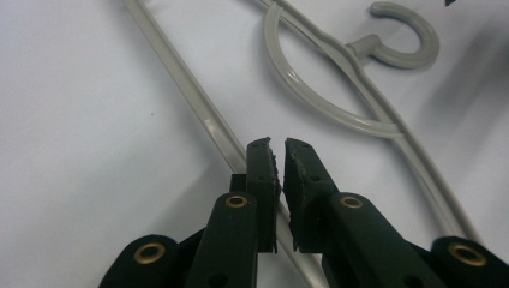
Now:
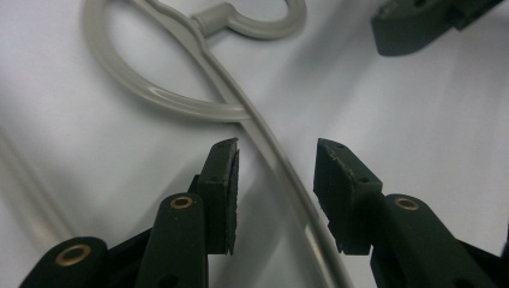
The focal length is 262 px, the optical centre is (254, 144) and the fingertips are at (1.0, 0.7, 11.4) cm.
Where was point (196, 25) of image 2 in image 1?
[352, 52]
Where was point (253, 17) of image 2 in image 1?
[394, 48]
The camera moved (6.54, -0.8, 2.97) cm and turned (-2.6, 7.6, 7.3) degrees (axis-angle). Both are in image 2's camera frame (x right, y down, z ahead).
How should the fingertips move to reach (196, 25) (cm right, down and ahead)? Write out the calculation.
Same point in image 1: (352, 52)
Lens distortion: small
Without the rotation = (352, 52) rotated by (2.6, -7.6, -7.3) degrees = (303, 33)
Disparity in x = 303 − 196 = 107 px
Pixels from centre = 303 − 254 = 49 px
Depth = (focal length × move right − pixels from centre × move ahead) / disparity = (262 × 6.54 − 49 × 2.97) / 107 = (1713.48 − 145.53) / 107 = 1567.95 / 107 = 14.7 cm
Right of the camera = (x − centre x) × depth / focal length = (196 − 254) × 14.7 / 262 = -3.3 cm
Down from the camera = (y − centre y) × depth / focal length = (25 − 144) × 14.7 / 262 = -6.7 cm
From the fingertips = (right, down, depth) − fingertips = (-3.3, -6.7, 14.7) − (1.0, 0.7, 11.4) = (-4.3, -7.4, 3.3) cm
Between the fingers? no
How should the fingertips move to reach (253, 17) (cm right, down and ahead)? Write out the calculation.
Same point in image 1: (394, 48)
Lens distortion: small
Without the rotation = (394, 48) rotated by (2.6, -7.6, -7.3) degrees = (341, 26)
Disparity in x = 341 − 253 = 88 px
Pixels from centre = 341 − 254 = 87 px
Depth = (focal length × move right − pixels from centre × move ahead) / disparity = (262 × 6.54 − 87 × 2.97) / 88 = (1713.48 − 258.39) / 88 = 1455.09 / 88 = 16.5 cm
Right of the camera = (x − centre x) × depth / focal length = (253 − 254) × 16.5 / 262 = -0.1 cm
Down from the camera = (y − centre y) × depth / focal length = (17 − 144) × 16.5 / 262 = -8.0 cm
From the fingertips = (right, down, depth) − fingertips = (-0.1, -8.0, 16.5) − (1.0, 0.7, 11.4) = (-1.1, -8.7, 5.1) cm
Between the fingers? no
